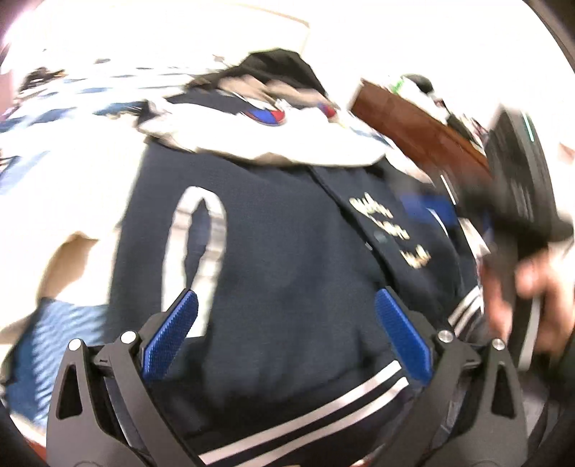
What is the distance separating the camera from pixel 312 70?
79.5 centimetres

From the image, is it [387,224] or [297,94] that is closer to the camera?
[387,224]

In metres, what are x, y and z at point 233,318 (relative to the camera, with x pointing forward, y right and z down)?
(0.145, -0.038, 0.060)

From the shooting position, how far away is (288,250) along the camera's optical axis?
21.2 centimetres

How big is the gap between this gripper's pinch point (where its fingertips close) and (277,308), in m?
0.042

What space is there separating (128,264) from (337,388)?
0.556ft

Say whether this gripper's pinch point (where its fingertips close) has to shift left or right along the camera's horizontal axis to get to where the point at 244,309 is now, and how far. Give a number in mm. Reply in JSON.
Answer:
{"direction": "left", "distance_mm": 31}

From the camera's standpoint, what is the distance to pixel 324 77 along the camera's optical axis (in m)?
1.738

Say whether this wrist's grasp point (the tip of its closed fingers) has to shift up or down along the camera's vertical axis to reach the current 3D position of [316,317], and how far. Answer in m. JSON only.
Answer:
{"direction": "down", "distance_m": 0.032}

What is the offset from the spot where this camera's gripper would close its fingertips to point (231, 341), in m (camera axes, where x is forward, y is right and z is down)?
(0.001, -0.036, 0.038)

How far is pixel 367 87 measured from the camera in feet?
4.075

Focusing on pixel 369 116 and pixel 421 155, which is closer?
pixel 421 155

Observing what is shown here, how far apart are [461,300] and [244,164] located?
1.167 feet

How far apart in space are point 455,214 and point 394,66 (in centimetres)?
201.7

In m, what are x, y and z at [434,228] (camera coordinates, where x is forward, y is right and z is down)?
(0.295, 0.233, -0.007)

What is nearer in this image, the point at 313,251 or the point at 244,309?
the point at 244,309

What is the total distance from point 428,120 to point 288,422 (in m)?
1.263

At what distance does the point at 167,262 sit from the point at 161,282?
0.018m

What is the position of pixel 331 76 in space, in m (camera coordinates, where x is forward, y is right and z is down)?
(1.736, 0.432, -1.529)

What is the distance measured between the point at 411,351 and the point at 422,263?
0.681ft

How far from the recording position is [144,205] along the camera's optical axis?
0.564 ft

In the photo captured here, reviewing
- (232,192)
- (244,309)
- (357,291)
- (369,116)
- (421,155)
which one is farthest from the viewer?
(369,116)

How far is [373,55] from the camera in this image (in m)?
1.518

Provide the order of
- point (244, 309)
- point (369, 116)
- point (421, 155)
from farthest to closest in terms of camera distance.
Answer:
point (369, 116) → point (421, 155) → point (244, 309)

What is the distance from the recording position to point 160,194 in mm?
188

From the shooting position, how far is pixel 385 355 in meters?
0.136

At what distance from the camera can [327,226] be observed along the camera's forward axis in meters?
0.252
